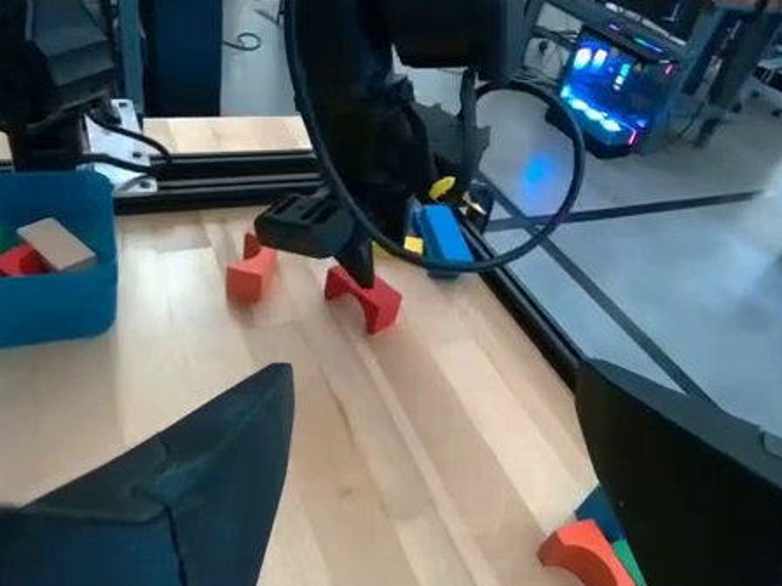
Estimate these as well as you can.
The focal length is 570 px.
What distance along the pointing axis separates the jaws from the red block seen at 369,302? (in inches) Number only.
13.1

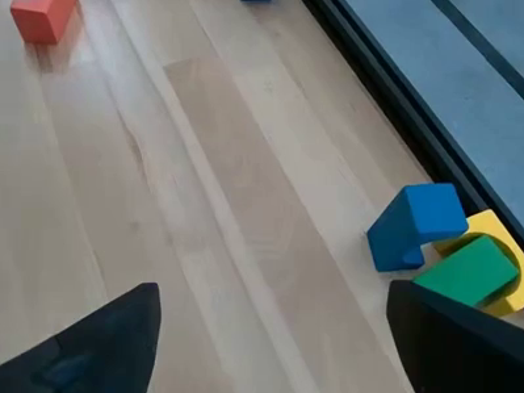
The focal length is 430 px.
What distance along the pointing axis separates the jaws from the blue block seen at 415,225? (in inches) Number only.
4.6

